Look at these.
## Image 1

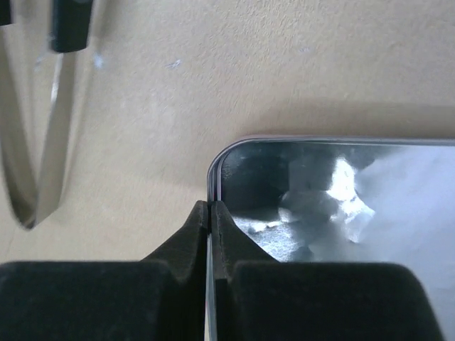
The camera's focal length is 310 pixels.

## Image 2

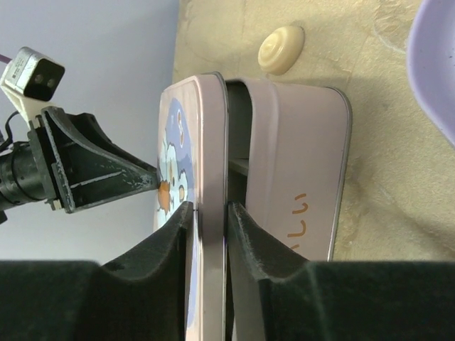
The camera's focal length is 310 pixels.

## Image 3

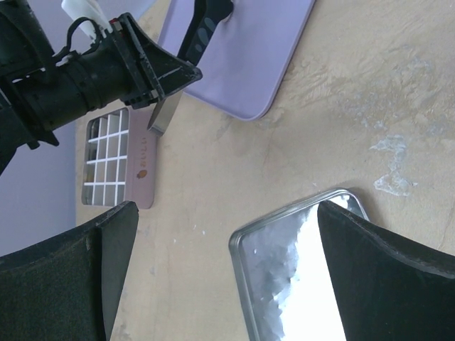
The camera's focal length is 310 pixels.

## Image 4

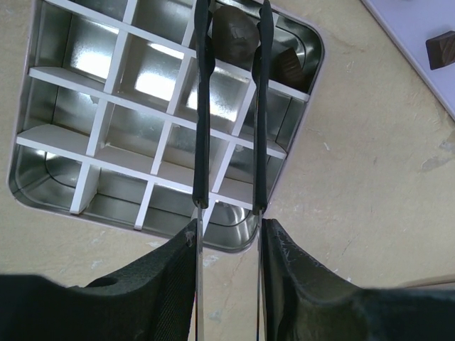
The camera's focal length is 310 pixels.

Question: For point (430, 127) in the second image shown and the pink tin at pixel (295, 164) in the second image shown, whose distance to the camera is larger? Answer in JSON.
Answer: {"value": "pink tin at pixel (295, 164) in the second image shown"}

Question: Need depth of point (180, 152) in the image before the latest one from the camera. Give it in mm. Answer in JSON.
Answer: {"value_mm": 519}

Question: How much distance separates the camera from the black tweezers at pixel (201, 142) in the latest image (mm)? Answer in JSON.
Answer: {"value_mm": 145}

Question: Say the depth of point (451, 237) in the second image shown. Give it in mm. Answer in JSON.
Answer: {"value_mm": 118}

